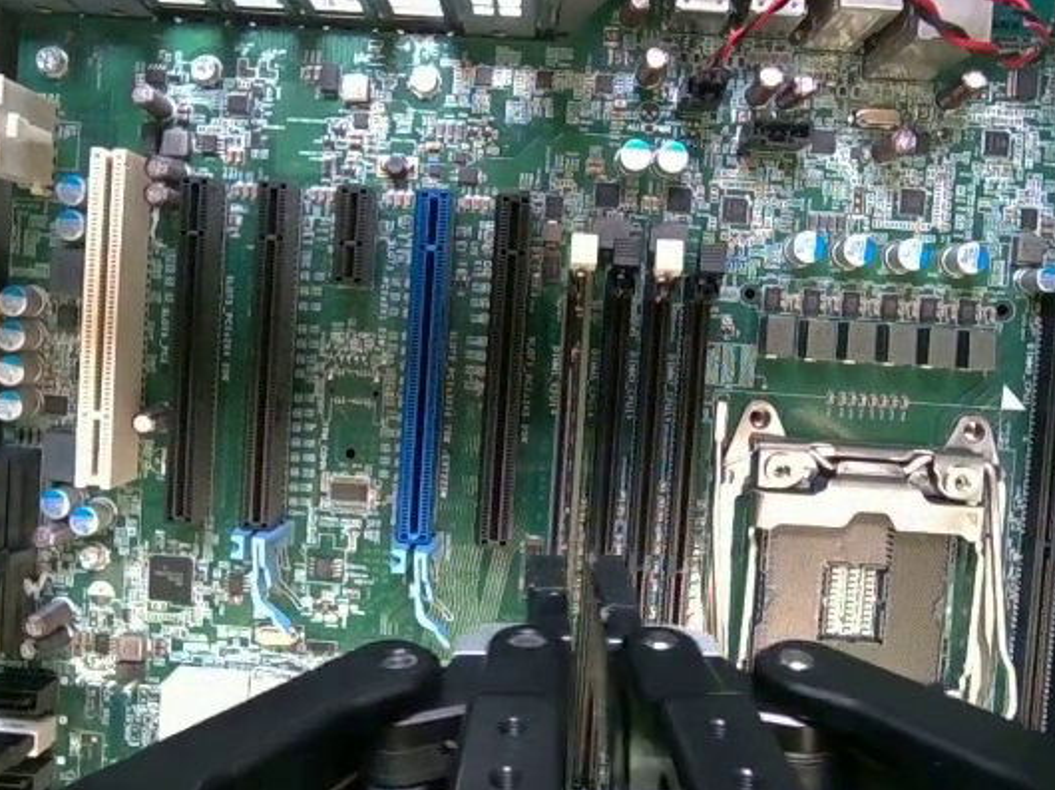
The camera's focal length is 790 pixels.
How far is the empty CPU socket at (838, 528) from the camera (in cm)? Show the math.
True size ≈ 6.4 cm
Edge pixels: (715, 504), (956, 551)
Apparent size = sqrt((956 - 715)^2 + (551 - 504)^2) = 246 px
Depth = focal length * true size / apparent size = 790 * 6.4 / 246 = 20.6 cm
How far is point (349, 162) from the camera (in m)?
0.206
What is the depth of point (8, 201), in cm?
20.7
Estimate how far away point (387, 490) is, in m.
0.208
